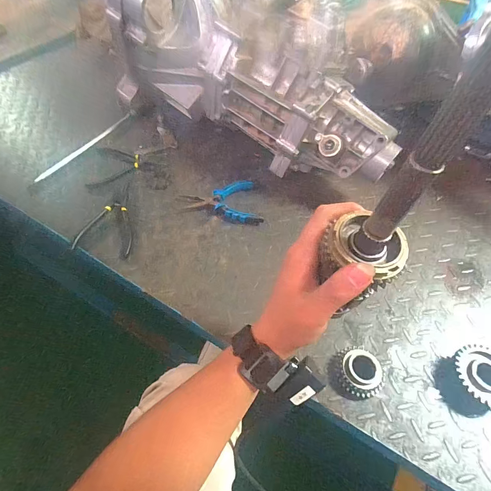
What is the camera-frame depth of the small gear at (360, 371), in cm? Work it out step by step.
Edge pixels: (360, 348), (360, 400)
Actual size parallel to the image plane ≈ 6.9 cm
Size in pixels = 400 − 348 = 52 px
Focal length ≈ 310 px
Distance from the camera = focal length × actual size ÷ size in pixels = 310 × 6.9 ÷ 52 = 41.1 cm
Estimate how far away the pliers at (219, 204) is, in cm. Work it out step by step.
Edge pixels: (184, 200), (254, 182)
Actual size parallel to the image plane ≈ 13.2 cm
Size in pixels = √((254 − 184)² + (200 − 182)²) = 72 px
Distance from the camera = focal length × actual size ÷ size in pixels = 310 × 13.2 ÷ 72 = 56.8 cm
